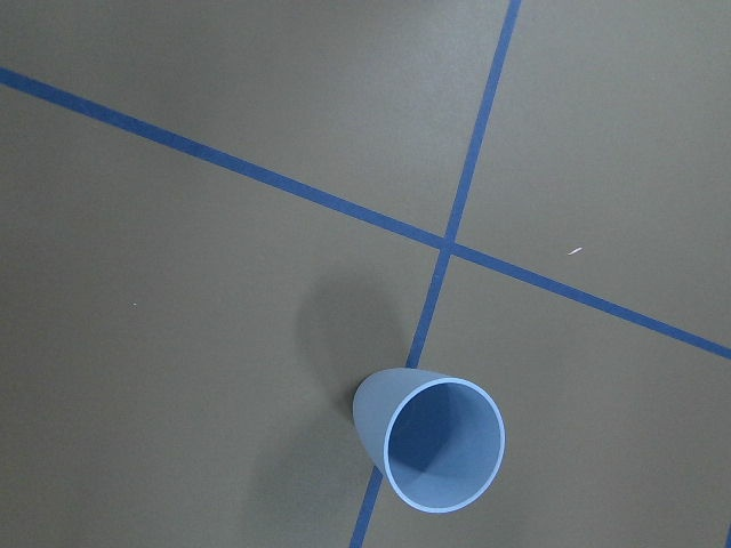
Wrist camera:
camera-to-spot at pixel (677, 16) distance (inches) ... 19.7
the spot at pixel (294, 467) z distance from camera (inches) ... 15.2
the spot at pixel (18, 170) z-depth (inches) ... 13.0
